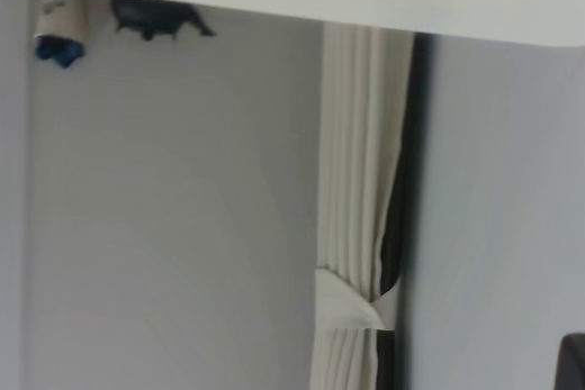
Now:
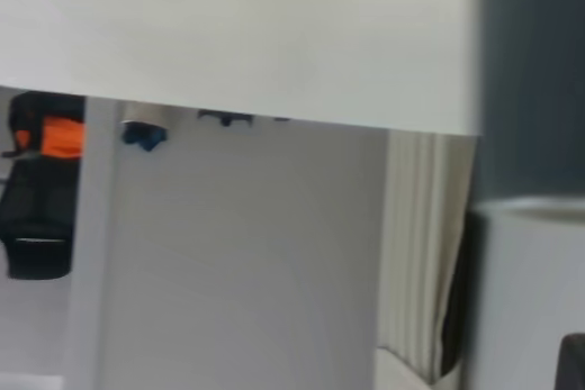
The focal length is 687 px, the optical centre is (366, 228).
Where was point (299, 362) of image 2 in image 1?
[238, 287]
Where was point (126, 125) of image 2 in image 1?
[39, 39]
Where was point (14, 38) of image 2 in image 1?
out of view
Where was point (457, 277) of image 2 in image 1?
[395, 193]
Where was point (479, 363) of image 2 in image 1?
[419, 278]
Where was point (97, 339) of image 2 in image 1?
[21, 270]
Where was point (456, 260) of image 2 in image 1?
[394, 176]
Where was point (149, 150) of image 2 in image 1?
[65, 66]
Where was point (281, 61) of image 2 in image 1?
out of view
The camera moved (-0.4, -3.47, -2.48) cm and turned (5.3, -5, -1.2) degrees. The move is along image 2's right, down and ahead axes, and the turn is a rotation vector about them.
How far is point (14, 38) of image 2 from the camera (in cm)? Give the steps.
Same point in image 1: out of view, so can't triangulate
Estimated depth ≈ 43.9 cm
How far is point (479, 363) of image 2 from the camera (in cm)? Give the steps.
Same point in image 1: (419, 278)
Lens distortion: small
With the camera's turn undone = (419, 278) rotated by (-5.3, 5, 1.2) degrees = (479, 345)
Disparity in y = 345 − 363 = -18 px
Pixels from centre = 345 − 228 = 117 px
Depth = (focal length × move down − pixels from centre × move ahead) ÷ disparity = (687 × (-3.47) − 117 × (-2.48)) ÷ (-18) = (-2383.89 − (-290.16)) ÷ (-18) = -2093.73 ÷ (-18) = 116.3 cm
